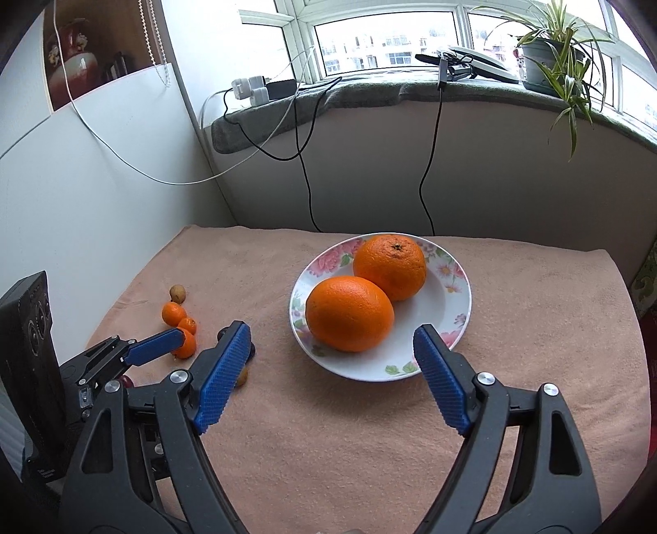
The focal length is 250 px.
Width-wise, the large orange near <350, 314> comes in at 73 millimeters.
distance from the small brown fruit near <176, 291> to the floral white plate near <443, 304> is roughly 355 millimeters
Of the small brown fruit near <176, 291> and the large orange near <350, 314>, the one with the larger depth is the small brown fruit.
